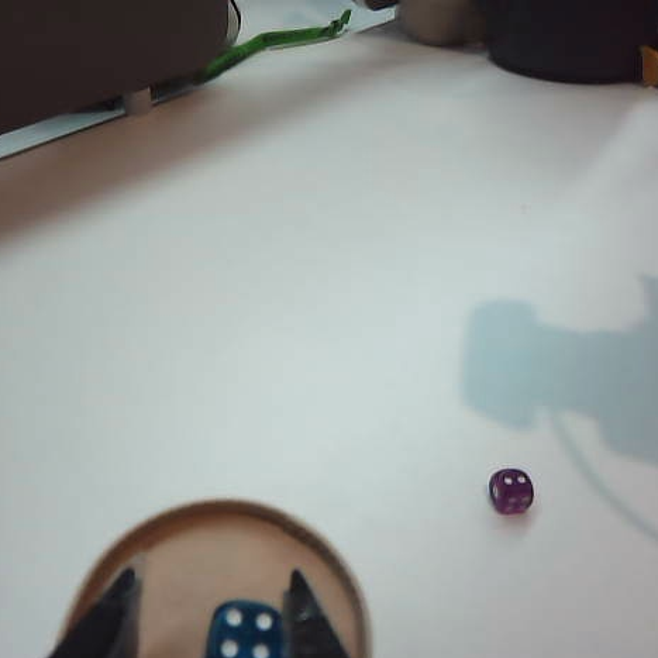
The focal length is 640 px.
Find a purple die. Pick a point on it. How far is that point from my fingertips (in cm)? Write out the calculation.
Where the fingertips would meet: at (210, 596), depth ≈ 9.5 cm
Purple die: at (509, 485), depth ≈ 23.0 cm
Forward = object depth − fingertip depth = 23.0 − 9.5 = 13.5 cm
Right of the fingertips ≈ 9.4 cm
Down from the fingertips ≈ 1.4 cm
Total distance = √(forward² + right² + down²) = √(13.5² + 9.4² + 1.4²) = 16.5 cm
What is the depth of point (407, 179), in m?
0.441
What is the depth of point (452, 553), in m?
0.222
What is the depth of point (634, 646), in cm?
19.7
